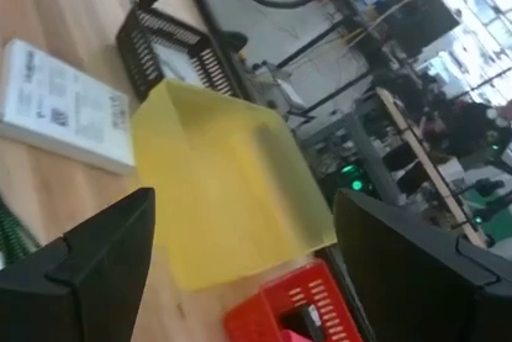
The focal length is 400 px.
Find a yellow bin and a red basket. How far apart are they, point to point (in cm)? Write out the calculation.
Yellow bin: at (244, 219), depth ≈ 47.1 cm
Red basket: at (307, 285), depth ≈ 43.9 cm
Offset in the image plane ≈ 9.4 cm
Depth offset = 47.1 - 43.9 = 3.2 cm
Straight-line distance = √(offset in the image plane² + depth offset²) = √(9.4² + 3.2²) = 9.9 cm
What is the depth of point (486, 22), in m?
3.160
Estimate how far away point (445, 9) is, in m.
2.634
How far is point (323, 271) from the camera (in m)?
0.437
